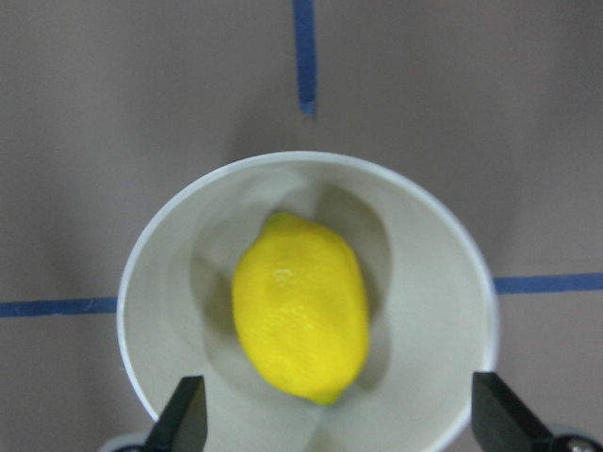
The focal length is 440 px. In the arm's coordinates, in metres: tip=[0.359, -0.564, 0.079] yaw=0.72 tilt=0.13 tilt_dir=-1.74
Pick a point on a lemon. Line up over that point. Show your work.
Lemon: at (301, 305)
Going straight down, the gripper lands at: (337, 350)
Offset right in the image ≈ -0.014 m
Offset up in the image ≈ 0.020 m
Image right, in the arm's axes = (cos(yaw), sin(yaw)) = (cos(0.72), sin(0.72)) = (0.752, 0.659)
Image up, in the arm's axes = (-sin(yaw), cos(yaw)) = (-0.659, 0.752)
Move = offset right × image right + offset up × image up = -0.014 × (0.752, 0.659) + 0.020 × (-0.659, 0.752) = (-0.024, 0.006) m
Goal = tip + move = (0.359, -0.564) + (-0.024, 0.006) = (0.335, -0.558) m
Distance to move = √((-0.024)² + 0.006²) = 0.025 m
Lined up to begin with (within 0.02 m)? 0.025 ≥ 0.02, so no
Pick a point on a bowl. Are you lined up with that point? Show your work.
Bowl: at (429, 283)
Going straight down, the gripper lands at: (337, 350)
Offset right in the image ≈ 0.044 m
Offset up in the image ≈ 0.018 m
Image right, in the arm's axes = (cos(yaw), sin(yaw)) = (cos(0.72), sin(0.72)) = (0.752, 0.659)
Image up, in the arm's axes = (-sin(yaw), cos(yaw)) = (-0.659, 0.752)
Move = offset right × image right + offset up × image up = 0.044 × (0.752, 0.659) + 0.018 × (-0.659, 0.752) = (0.021, 0.043) m
Goal = tip + move = (0.359, -0.564) + (0.021, 0.043) = (0.380, -0.521) m
Distance to move = √(0.021² + 0.043²) = 0.048 m
Lined up (within 0.02 m)? 0.048 ≥ 0.02, so no
